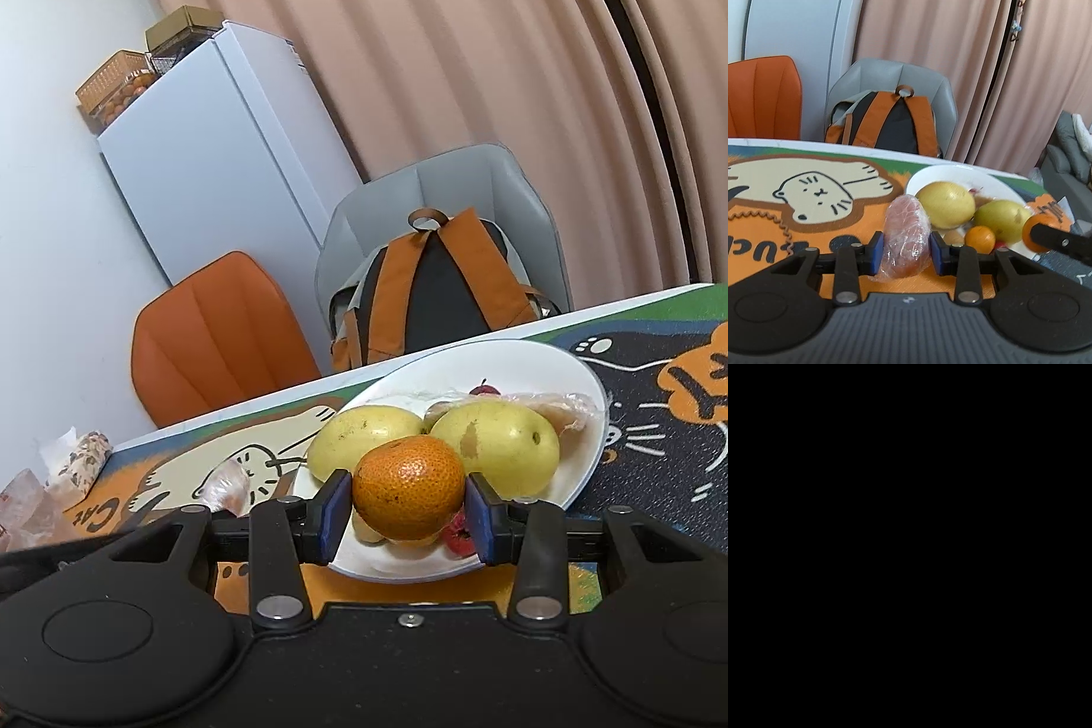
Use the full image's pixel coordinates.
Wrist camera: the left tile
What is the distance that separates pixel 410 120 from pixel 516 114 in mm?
337

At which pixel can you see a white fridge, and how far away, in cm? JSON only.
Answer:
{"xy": [220, 161], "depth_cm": 99.2}

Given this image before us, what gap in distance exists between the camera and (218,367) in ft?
3.67

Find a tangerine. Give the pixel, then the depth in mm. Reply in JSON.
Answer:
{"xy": [408, 495], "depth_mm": 124}

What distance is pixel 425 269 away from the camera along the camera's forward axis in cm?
69.0

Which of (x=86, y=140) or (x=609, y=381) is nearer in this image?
(x=609, y=381)

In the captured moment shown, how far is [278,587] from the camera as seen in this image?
0.207 ft

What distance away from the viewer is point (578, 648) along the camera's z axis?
0.145 ft

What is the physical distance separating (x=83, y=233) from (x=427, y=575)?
4.003ft

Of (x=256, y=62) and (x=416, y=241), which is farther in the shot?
(x=256, y=62)

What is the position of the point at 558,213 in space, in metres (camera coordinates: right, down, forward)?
(0.620, -0.496, 1.271)

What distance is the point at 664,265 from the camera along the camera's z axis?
123.5 cm

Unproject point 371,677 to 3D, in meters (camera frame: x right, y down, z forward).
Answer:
(0.000, 0.038, 0.044)

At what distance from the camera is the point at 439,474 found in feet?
0.42

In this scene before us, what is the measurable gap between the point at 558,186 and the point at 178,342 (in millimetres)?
1218

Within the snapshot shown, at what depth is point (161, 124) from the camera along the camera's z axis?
0.96 m

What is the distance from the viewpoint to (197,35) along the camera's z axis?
0.88m

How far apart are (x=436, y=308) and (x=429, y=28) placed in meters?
1.05

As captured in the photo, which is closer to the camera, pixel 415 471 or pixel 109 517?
pixel 415 471
